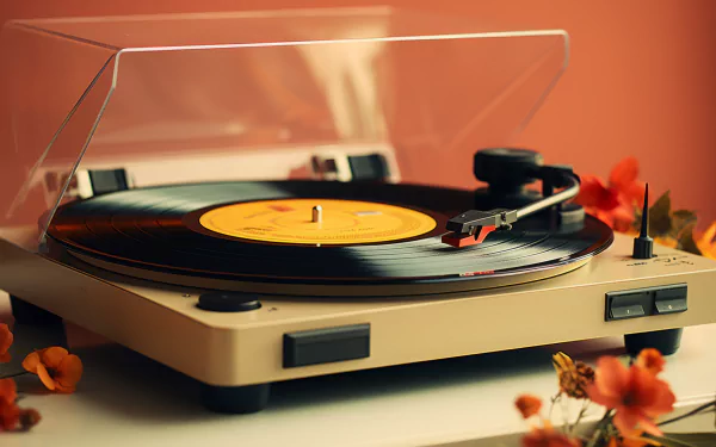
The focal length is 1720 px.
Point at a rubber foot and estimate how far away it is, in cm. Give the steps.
Location: (235, 398)
Endpoints: (202, 398), (267, 398)
Span in pixels = 267 - 202 = 65 px
Physical span ≈ 3.1 cm
Distance from the camera = focal length × physical span / span in pixels = 1720 × 3.1 / 65 = 82.0 cm
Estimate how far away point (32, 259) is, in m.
0.928
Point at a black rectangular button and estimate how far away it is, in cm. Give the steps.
Location: (326, 346)
Endpoints: (283, 352), (369, 339)
Span in pixels = √((369 - 283)² + (352 - 339)²) = 87 px
Physical span ≈ 4.0 cm
Distance from the camera = focal length × physical span / span in pixels = 1720 × 4.0 / 87 = 79.1 cm
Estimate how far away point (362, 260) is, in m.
0.850
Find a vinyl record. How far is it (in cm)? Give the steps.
Location: (310, 243)
Endpoints: (53, 229), (602, 248)
Span in pixels = √((602 - 53)² + (248 - 229)²) = 549 px
Physical span ≈ 29.1 cm
Distance from the camera = focal length × physical span / span in pixels = 1720 × 29.1 / 549 = 91.2 cm
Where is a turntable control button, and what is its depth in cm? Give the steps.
Location: (228, 302)
Endpoints: (199, 302), (260, 303)
Span in pixels = √((260 - 199)² + (303 - 302)²) = 61 px
Physical span ≈ 2.8 cm
Distance from the camera = focal length × physical span / span in pixels = 1720 × 2.8 / 61 = 79.0 cm
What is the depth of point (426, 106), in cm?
120.2
